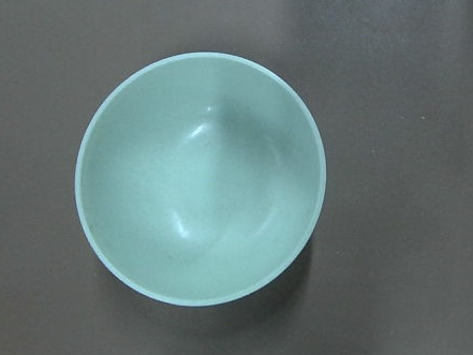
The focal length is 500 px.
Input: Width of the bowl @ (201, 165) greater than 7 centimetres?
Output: yes
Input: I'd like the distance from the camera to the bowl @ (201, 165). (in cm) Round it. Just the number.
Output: 31
